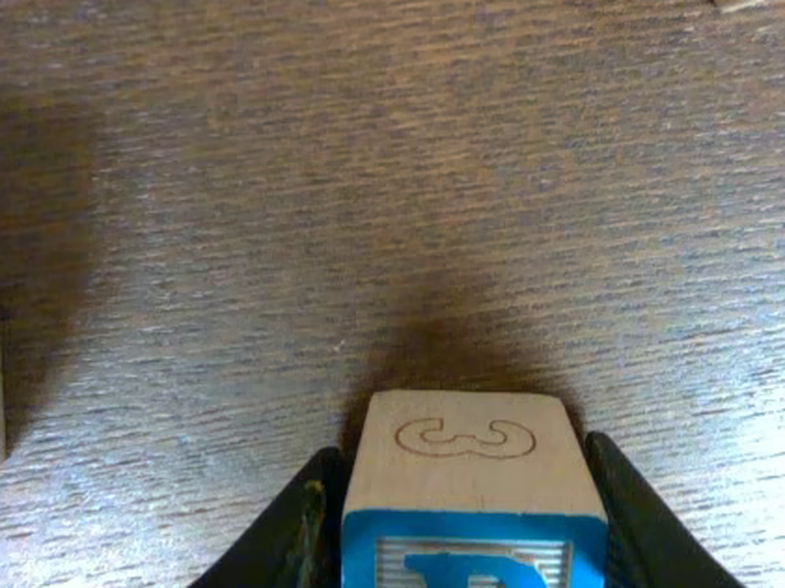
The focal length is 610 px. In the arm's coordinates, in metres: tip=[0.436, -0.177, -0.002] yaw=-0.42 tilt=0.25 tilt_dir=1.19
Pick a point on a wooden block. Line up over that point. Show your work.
Wooden block: pixel (472, 518)
Spot straight below the gripper: (440, 479)
Offset right in the picture ≈ 0.004 m
Offset up in the picture ≈ 0.010 m (as if seen from straight overhead; perspective puts the point's pixel below the landing spot)
Picture right, in the arm's axes = (cos(yaw), sin(yaw)) = (cos(-0.42), sin(-0.42)) = (0.913, -0.408)
Picture up, in the arm's axes = (-sin(yaw), cos(yaw)) = (0.408, 0.913)
Move = offset right × picture right + offset up × picture up = 0.004 × (0.913, -0.408) + 0.010 × (0.408, 0.913) = (0.008, 0.007) m
Goal = tip + move = (0.436, -0.177) + (0.008, 0.007) = (0.444, -0.170) m
Length of the move = √(0.008² + 0.007²) = 0.011 m
Lined up to begin with (within 0.02 m)? 0.011 < 0.02, so yes
